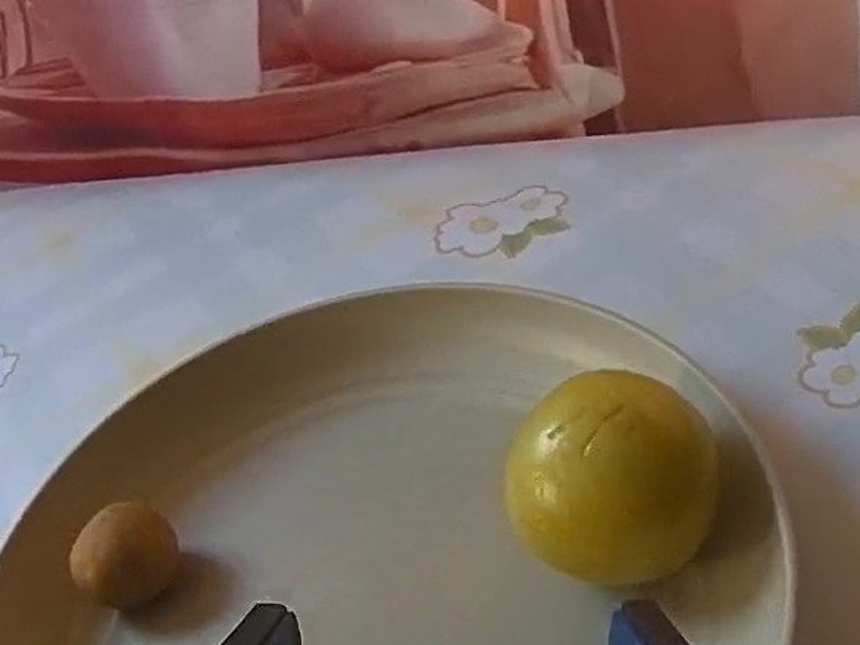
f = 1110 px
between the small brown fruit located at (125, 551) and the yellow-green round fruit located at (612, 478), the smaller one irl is the small brown fruit.
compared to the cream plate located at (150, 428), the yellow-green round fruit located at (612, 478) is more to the right in this shot.
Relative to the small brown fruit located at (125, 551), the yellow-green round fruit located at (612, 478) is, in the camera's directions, 11cm right, 2cm up and 5cm back.
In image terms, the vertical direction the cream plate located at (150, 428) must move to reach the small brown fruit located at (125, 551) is down.
